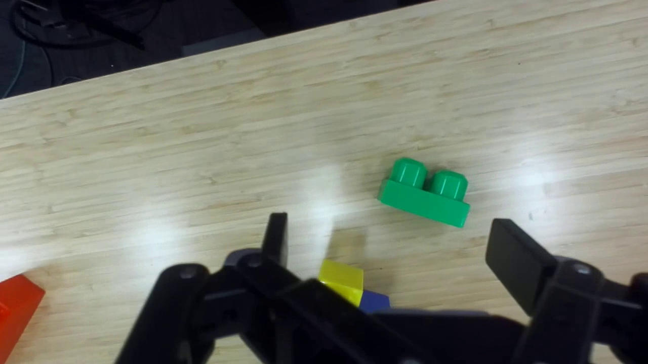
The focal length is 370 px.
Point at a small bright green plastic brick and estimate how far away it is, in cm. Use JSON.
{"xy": [433, 198], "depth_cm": 28.7}
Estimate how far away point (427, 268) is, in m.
0.328
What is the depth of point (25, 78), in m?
1.292
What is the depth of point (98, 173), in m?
0.344
